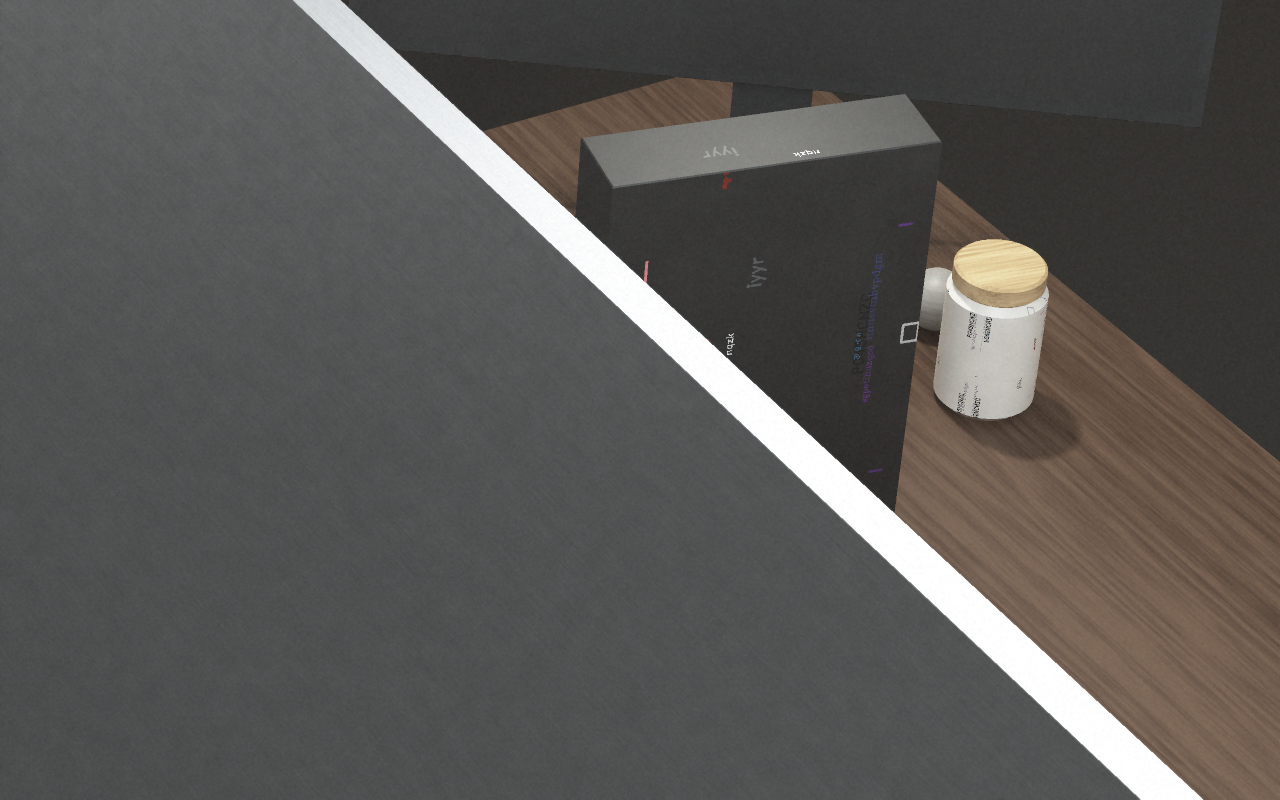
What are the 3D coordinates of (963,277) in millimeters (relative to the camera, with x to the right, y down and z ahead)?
(209, -79, 2625)

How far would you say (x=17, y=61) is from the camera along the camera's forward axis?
2.22 metres

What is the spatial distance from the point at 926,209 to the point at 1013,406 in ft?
0.90

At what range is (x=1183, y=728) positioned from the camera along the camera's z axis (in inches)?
95.85

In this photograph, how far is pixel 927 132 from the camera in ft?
7.92

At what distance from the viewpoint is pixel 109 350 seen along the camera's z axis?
2225 mm

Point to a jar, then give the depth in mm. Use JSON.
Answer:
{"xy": [992, 330], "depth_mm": 2628}

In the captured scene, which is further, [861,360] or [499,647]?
[861,360]

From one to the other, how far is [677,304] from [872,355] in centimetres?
14.5

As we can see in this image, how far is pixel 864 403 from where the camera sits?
8.224 ft

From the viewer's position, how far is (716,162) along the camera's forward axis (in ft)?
7.78

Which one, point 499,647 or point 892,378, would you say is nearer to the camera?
point 499,647

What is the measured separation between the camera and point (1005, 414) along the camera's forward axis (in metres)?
2.67

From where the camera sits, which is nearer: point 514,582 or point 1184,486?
point 514,582

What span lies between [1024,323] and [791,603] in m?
0.99

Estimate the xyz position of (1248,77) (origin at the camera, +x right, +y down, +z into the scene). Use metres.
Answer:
(0.638, -0.338, 4.267)

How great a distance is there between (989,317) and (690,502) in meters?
0.94

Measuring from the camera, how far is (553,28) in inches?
108.92
